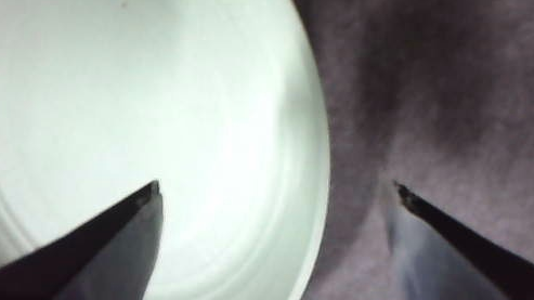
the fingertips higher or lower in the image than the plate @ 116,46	Lower
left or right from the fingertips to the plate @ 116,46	Left
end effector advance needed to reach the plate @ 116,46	0.058 metres
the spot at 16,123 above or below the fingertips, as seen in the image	Above
